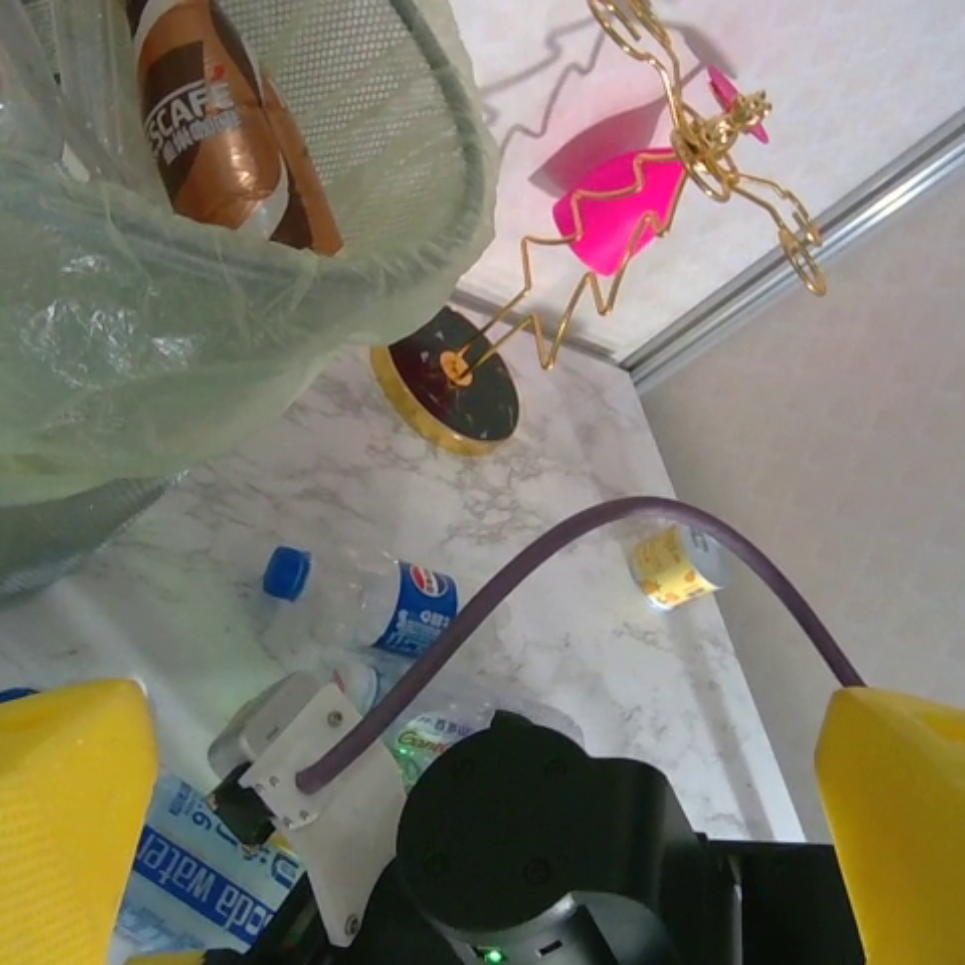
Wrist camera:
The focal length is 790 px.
If the screen darkens row by row starting at the bottom, which of the copper-brown bottle located at column 228, row 145 or the blue-capped bottle located at column 344, row 598 goes dark first? -> the blue-capped bottle
Would the copper-brown bottle located at column 228, row 145 need a longer hook than the blue-capped bottle located at column 344, row 598 to pull it in to the camera? -> no
Camera's-eye view: which sideways move, right or left, would risk hitting the blue-capped bottle located at column 344, row 598? -> left
In the camera image, does the blue-capped bottle located at column 344, row 598 fail to be on the gripper's right? -> yes
